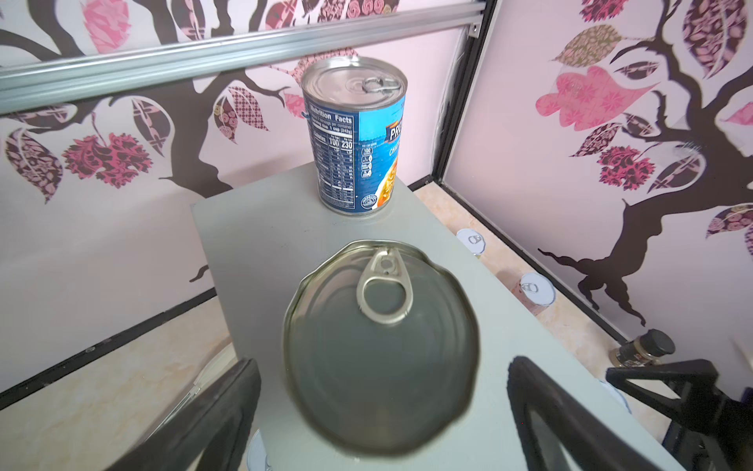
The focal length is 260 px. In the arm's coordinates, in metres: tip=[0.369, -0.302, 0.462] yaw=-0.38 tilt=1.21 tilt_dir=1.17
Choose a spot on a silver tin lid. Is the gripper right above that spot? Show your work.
Silver tin lid: at (349, 82)
Spot straight below the gripper: (378, 375)
Gap right in the image ≈ -0.023 m
Gap up in the image ≈ 0.196 m
Image right, in the arm's axes = (cos(yaw), sin(yaw)) = (cos(-0.38), sin(-0.38)) = (0.929, -0.371)
Image up, in the arm's axes = (-sin(yaw), cos(yaw)) = (0.371, 0.929)
Move = gap right × image right + gap up × image up = -0.023 × (0.929, -0.371) + 0.196 × (0.371, 0.929) = (0.051, 0.191) m
Target = tip + move = (0.369, -0.302) + (0.051, 0.191) = (0.420, -0.111) m
Distance to move = √(0.051² + 0.191²) = 0.198 m
Lined up (within 0.02 m)? 0.198 ≥ 0.02, so no
